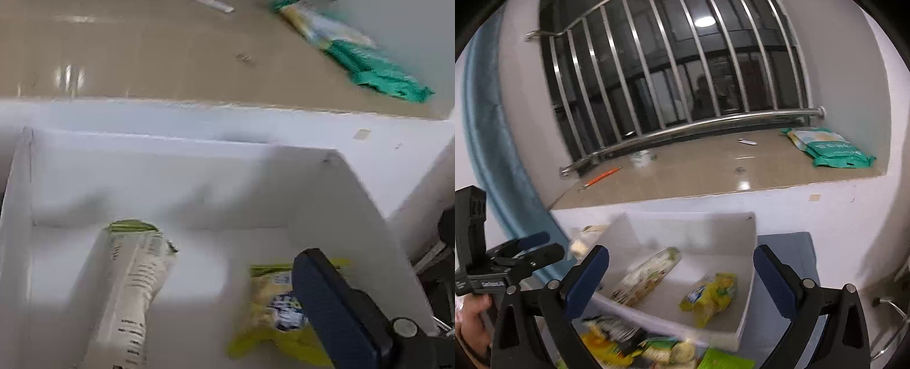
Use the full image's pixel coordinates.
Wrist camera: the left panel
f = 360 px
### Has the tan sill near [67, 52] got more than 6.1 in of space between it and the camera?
Yes

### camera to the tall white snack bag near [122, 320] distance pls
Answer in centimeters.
22.1 cm

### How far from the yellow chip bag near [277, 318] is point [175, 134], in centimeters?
19.5 cm

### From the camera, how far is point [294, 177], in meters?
0.353 m

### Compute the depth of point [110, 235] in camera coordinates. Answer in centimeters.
31.3 cm

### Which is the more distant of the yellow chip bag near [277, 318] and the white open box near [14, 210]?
The yellow chip bag

